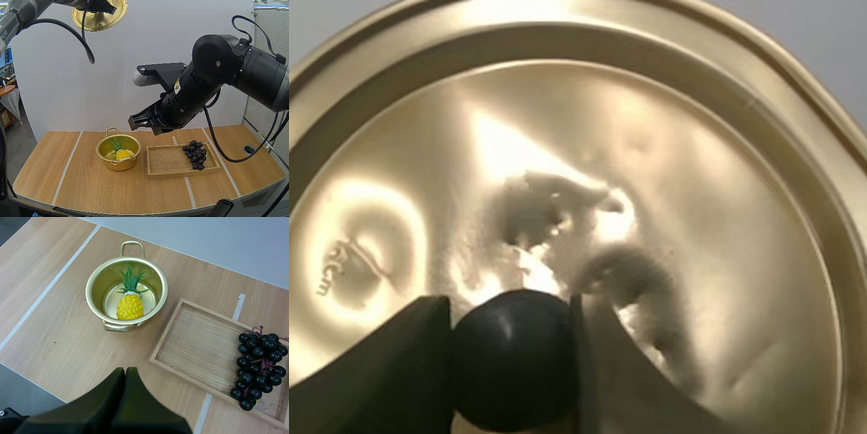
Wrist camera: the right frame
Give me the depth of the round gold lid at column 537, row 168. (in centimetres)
14.2 centimetres.
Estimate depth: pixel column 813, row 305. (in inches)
5.5 inches from the camera.
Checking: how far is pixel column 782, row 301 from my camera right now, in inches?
Roughly 5.5 inches from the viewpoint.
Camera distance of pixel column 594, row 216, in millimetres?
Looks like 140 millimetres.
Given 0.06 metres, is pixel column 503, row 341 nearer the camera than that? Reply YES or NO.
NO
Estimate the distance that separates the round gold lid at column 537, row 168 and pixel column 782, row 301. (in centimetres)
Around 6.1 centimetres, point to point.
